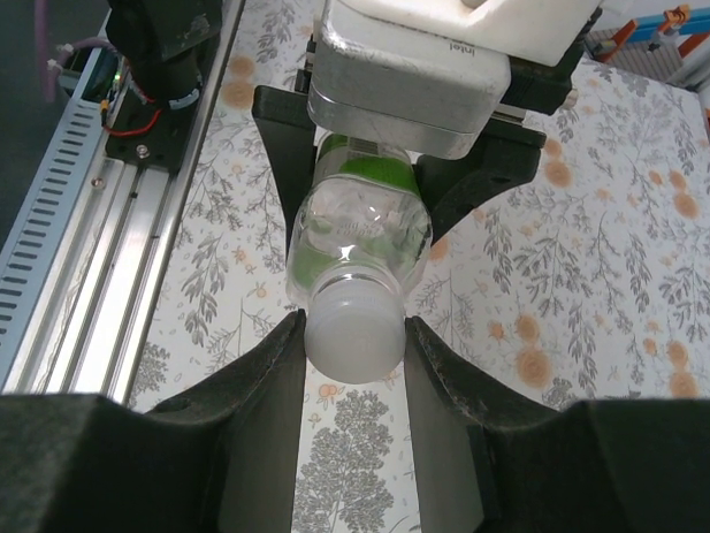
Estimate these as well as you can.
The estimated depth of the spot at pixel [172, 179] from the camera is 45.6 centimeters.
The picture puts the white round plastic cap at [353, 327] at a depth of 13.8 centimeters.
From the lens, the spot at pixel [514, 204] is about 54.6 centimeters away.
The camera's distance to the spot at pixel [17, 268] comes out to 39.0 centimeters.
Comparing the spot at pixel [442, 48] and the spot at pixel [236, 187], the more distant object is the spot at pixel [236, 187].
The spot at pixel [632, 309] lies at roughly 53.2 centimeters from the camera.
